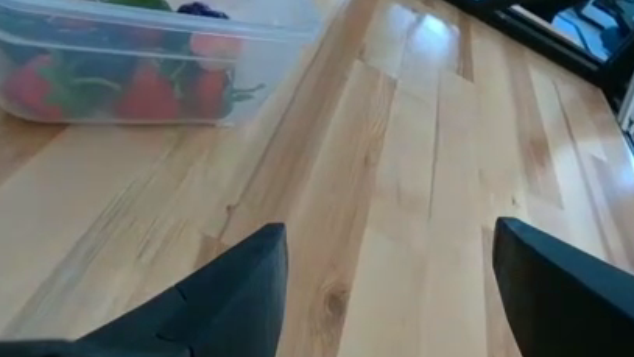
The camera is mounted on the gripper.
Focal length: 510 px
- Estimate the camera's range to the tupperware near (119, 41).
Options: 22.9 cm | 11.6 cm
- 22.9 cm
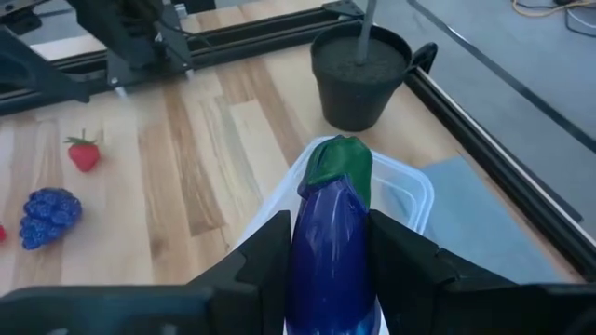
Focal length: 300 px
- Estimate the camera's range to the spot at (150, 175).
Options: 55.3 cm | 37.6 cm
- 37.6 cm
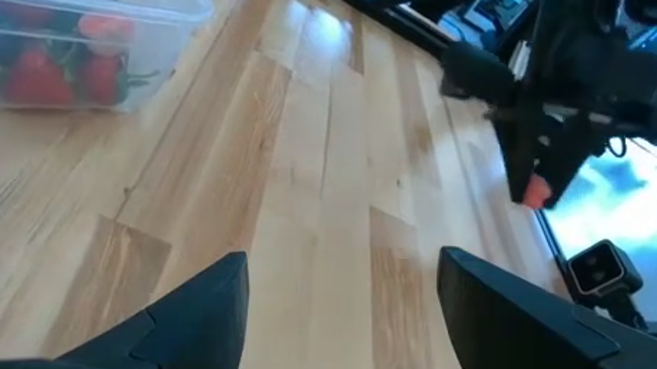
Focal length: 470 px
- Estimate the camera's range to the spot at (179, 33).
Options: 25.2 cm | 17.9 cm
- 25.2 cm
